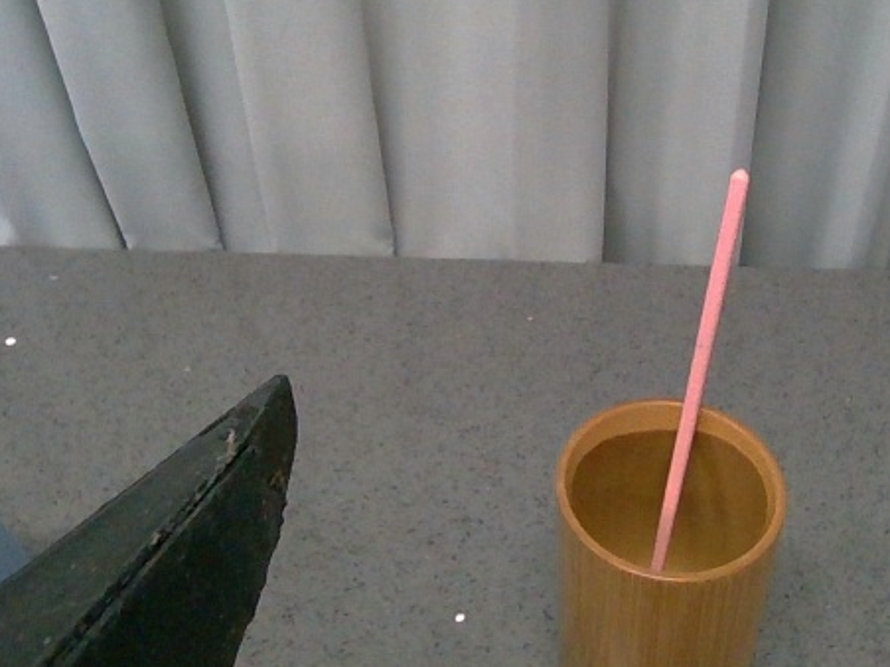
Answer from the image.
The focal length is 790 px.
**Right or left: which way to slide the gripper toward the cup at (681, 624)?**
Measured against the claw, the cup at (681, 624) lies right.

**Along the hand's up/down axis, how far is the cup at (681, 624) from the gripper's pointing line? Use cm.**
The up/down move of the end effector in its own frame that lines it up with the cup at (681, 624) is 18.1 cm down.

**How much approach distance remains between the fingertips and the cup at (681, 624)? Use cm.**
In the gripper's forward direction, the gap from the tips to the cup at (681, 624) measures 8.4 cm.

